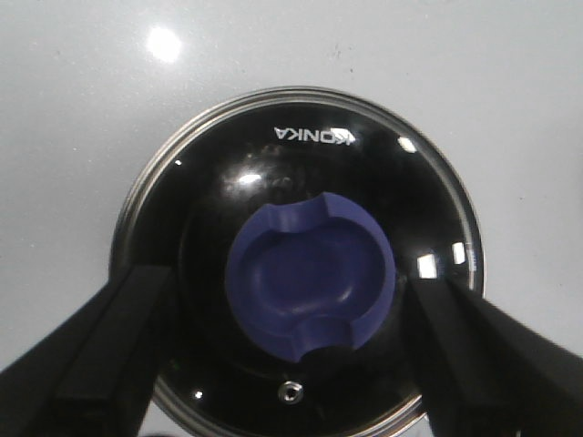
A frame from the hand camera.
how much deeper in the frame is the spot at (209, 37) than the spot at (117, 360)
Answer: 22.1 cm
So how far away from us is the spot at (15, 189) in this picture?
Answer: 28.8 cm
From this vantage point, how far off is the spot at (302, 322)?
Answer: 15.4 cm
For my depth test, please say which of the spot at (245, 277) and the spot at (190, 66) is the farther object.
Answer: The spot at (190, 66)
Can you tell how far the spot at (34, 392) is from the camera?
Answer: 7.1 cm
